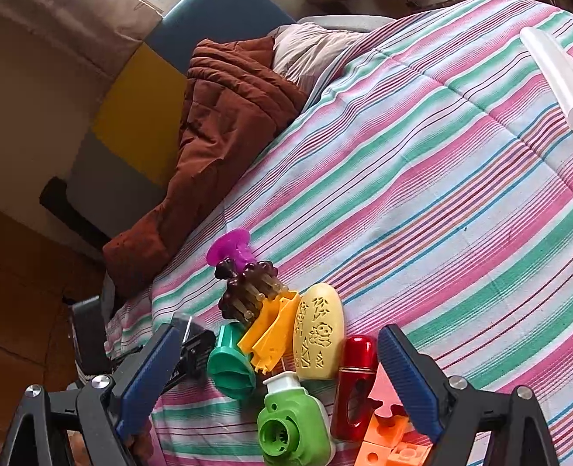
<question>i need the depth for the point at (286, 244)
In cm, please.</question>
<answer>I'd say 27.3 cm.</answer>
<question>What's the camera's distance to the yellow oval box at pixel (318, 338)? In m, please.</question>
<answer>0.173 m or so.</answer>
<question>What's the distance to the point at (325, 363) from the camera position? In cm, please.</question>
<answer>I'd say 16.4 cm.</answer>
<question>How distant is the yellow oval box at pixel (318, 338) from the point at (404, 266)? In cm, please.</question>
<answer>My estimate is 8.0 cm.</answer>
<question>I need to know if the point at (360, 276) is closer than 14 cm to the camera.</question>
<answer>No</answer>
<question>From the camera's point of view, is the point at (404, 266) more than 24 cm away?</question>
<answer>No</answer>
